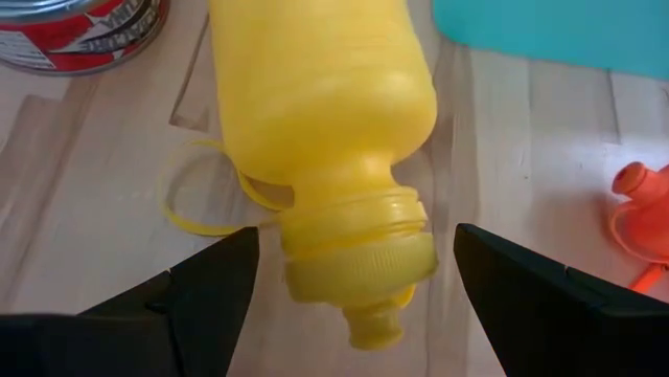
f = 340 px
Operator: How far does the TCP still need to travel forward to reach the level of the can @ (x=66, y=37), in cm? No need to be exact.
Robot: 5
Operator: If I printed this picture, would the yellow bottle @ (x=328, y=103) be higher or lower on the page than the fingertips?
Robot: higher
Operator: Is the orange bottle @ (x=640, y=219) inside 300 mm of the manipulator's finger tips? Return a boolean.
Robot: true
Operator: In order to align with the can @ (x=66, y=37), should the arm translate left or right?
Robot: left
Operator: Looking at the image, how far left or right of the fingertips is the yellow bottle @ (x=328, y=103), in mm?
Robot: 11 to the left
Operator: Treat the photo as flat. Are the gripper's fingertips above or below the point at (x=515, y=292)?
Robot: above
